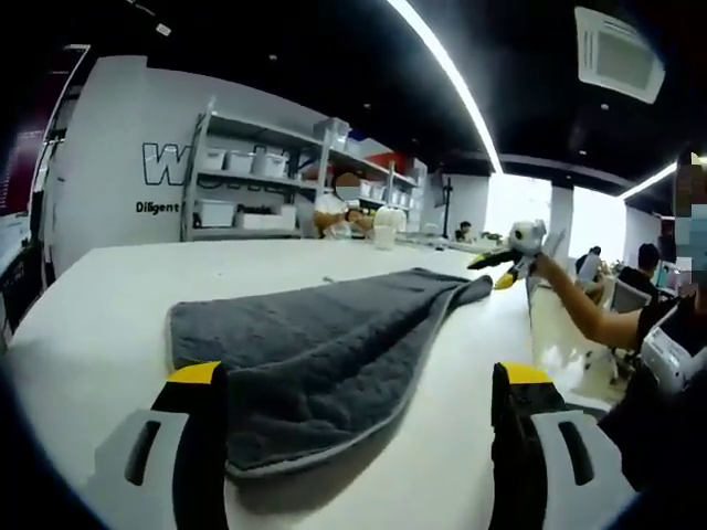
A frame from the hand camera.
Which is nearer to the camera, would you say: the spot at [299, 405] or the spot at [466, 98]?
[1] the spot at [299, 405]
[2] the spot at [466, 98]
=> [1] the spot at [299, 405]
Which has the larger distance to the camera, the spot at [463, 377] or the spot at [225, 248]?
[1] the spot at [225, 248]
[2] the spot at [463, 377]
=> [1] the spot at [225, 248]
Looking at this photo, what's the depth of the spot at [220, 177]?
[1] 14.8 ft
[2] 7.4 ft
=> [2] 7.4 ft
